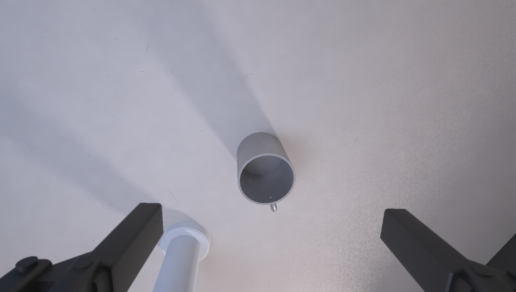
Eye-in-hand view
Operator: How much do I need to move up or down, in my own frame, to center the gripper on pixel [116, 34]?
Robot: 12.8 centimetres up
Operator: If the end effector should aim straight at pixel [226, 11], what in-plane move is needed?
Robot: 4.7 centimetres left, then 15.9 centimetres up
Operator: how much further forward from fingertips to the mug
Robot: approx. 31.5 centimetres
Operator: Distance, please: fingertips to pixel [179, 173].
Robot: approx. 34.8 centimetres
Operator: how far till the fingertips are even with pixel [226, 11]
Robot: approx. 28.0 centimetres
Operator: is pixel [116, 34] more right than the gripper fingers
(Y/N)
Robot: N
